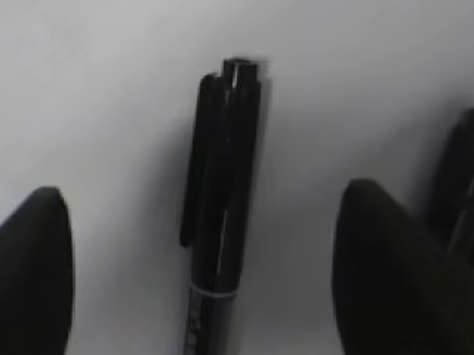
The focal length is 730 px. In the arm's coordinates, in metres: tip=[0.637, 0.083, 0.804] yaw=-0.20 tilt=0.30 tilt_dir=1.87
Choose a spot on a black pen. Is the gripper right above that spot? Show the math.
Black pen: at (230, 96)
Where the gripper would land: (224, 183)
Offset right in the picture: about 0.000 m
Offset up in the picture: about 0.018 m
Picture right, in the arm's axes = (cos(yaw), sin(yaw)) = (cos(-0.20), sin(-0.20)) = (0.980, -0.199)
Picture up, in the arm's axes = (-sin(yaw), cos(yaw)) = (0.199, 0.980)
Move = offset right * picture right + offset up * picture up = 0.000 * (0.980, -0.199) + 0.018 * (0.199, 0.980) = (0.004, 0.018) m
New position = tip + move = (0.637, 0.083) + (0.004, 0.018) = (0.641, 0.101) m
Distance to move = sqrt(0.004^2 + 0.018^2) = 0.018 m
Lined up (within 0.02 m)? 0.018 < 0.02, so yes
